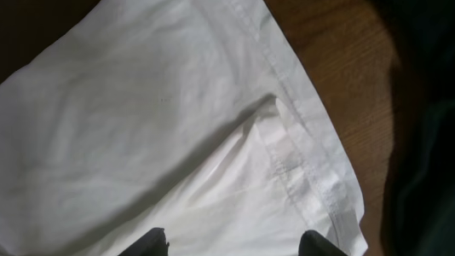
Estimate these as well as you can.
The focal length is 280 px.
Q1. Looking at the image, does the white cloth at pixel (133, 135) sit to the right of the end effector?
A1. No.

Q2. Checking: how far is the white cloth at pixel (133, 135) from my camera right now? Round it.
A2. 24 centimetres.

